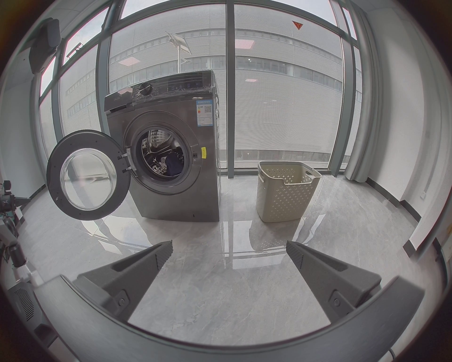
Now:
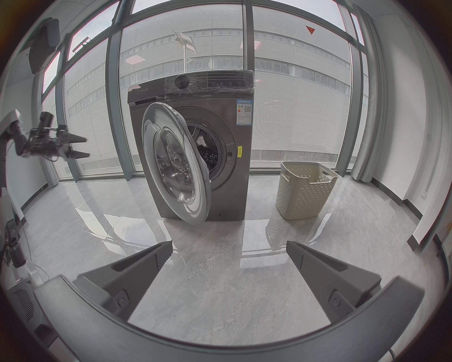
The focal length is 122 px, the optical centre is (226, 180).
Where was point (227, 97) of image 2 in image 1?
[187, 99]
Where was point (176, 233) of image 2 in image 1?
[153, 232]
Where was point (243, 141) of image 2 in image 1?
[206, 142]
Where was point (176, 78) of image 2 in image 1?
[141, 86]
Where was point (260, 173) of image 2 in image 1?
[246, 173]
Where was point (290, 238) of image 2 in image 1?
[267, 241]
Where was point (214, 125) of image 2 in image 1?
[177, 128]
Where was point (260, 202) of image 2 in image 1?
[239, 203]
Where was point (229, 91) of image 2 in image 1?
[188, 92]
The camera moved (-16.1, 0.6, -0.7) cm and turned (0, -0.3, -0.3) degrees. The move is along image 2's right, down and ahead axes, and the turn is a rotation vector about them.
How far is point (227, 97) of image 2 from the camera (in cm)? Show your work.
Match in image 1: (187, 99)
Lens distortion: too large to triangulate
Depth by eye ~ 43.9 cm
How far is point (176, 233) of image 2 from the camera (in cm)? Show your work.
Match in image 1: (153, 232)
Lens distortion: too large to triangulate
Depth by eye ~ 69.9 cm
